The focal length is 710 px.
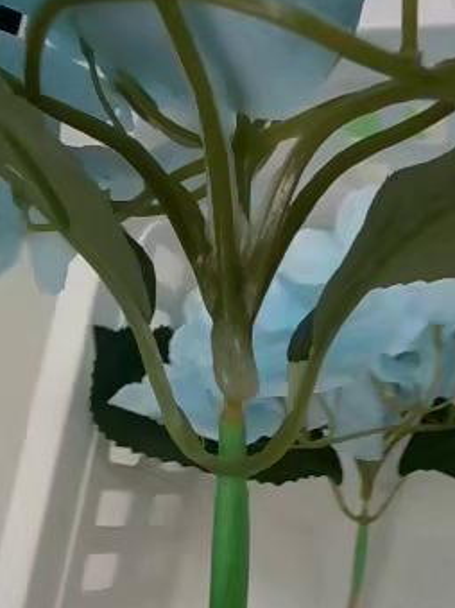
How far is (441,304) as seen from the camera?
0.24m

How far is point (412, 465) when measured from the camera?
0.26 meters

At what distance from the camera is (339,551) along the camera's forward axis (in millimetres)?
294

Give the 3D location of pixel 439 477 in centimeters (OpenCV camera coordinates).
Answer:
(8.9, 7.3, 28.8)

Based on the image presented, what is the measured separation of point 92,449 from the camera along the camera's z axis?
25.3cm

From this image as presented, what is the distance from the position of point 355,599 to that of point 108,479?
0.12 m

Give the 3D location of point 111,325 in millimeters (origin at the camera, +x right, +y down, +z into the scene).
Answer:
(-42, 8, 256)

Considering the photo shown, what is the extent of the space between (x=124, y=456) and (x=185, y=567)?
0.248ft

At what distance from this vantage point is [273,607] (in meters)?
0.30

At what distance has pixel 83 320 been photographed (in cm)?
25.1

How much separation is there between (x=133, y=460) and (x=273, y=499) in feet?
0.23

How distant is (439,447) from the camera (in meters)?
0.26

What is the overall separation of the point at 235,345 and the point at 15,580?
163 millimetres

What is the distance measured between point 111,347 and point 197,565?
12.1 centimetres

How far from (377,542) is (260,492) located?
0.06 meters

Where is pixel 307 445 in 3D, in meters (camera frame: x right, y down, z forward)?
(0.028, 0.050, 0.245)

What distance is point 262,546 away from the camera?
30.5cm

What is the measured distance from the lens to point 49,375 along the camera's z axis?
0.818ft
